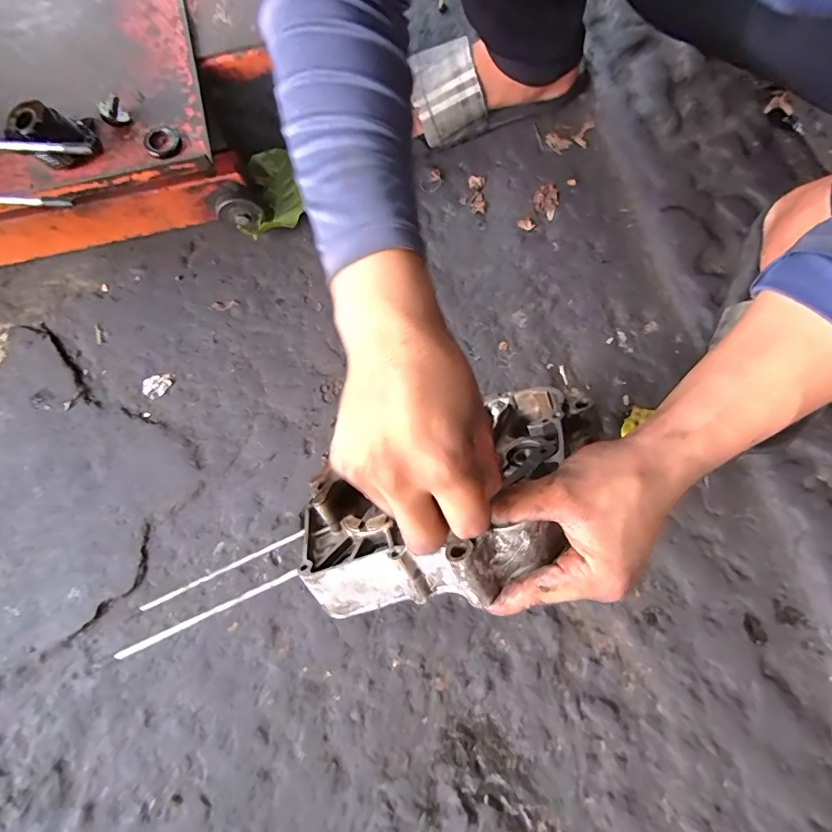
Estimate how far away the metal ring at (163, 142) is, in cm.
34.7
